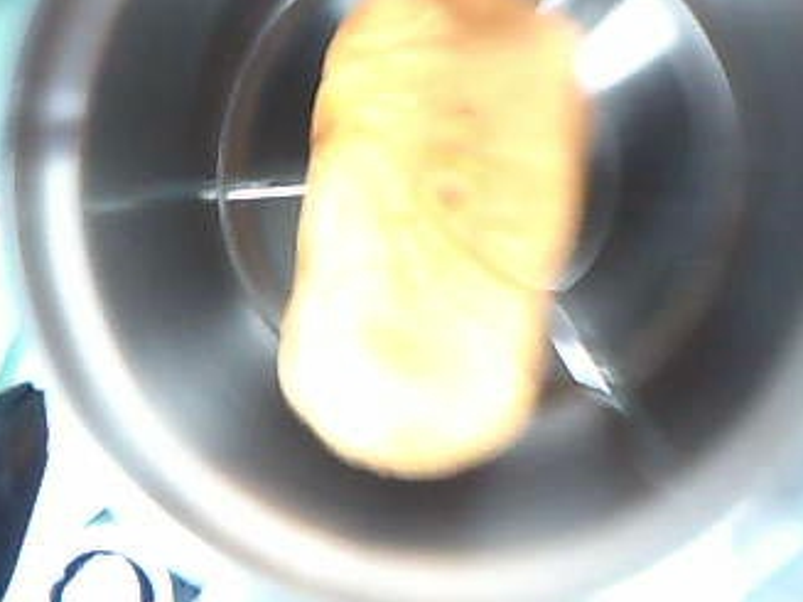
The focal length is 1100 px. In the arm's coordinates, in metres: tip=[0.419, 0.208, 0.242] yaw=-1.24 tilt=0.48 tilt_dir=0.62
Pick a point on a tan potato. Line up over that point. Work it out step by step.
Tan potato: pixel (433, 215)
Where the gripper would land: (498, 356)
Offset right in the image ≈ -0.011 m
Offset up in the image ≈ 0.025 m
Image right, in the arm's axes = (cos(yaw), sin(yaw)) = (cos(-1.24), sin(-1.24)) = (0.325, -0.946)
Image up, in the arm's axes = (-sin(yaw), cos(yaw)) = (0.946, 0.325)
Move = offset right × image right + offset up × image up = -0.011 × (0.325, -0.946) + 0.025 × (0.946, 0.325) = (0.020, 0.019) m
Target = tip + move = (0.419, 0.208) + (0.020, 0.019) = (0.439, 0.227) m
Distance to move = √(0.020² + 0.019²) = 0.028 m
Already lined up (within 0.02 m)? 0.028 ≥ 0.02, so no
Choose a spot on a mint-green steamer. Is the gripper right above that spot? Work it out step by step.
Mint-green steamer: pixel (121, 178)
Where the gripper would land: (498, 356)
Offset right in the image ≈ -0.070 m
Offset up in the image ≈ 0.030 m
Image right, in the arm's axes = (cos(yaw), sin(yaw)) = (cos(-1.24), sin(-1.24)) = (0.325, -0.946)
Image up, in the arm's axes = (-sin(yaw), cos(yaw)) = (0.946, 0.325)
Move = offset right × image right + offset up × image up = -0.070 × (0.325, -0.946) + 0.030 × (0.946, 0.325) = (0.006, 0.076) m
Target = tip + move = (0.419, 0.208) + (0.006, 0.076) = (0.425, 0.284) m
Distance to move = √(0.006² + 0.076²) = 0.076 m
Lined up (within 0.02 m)? 0.076 ≥ 0.02, so no
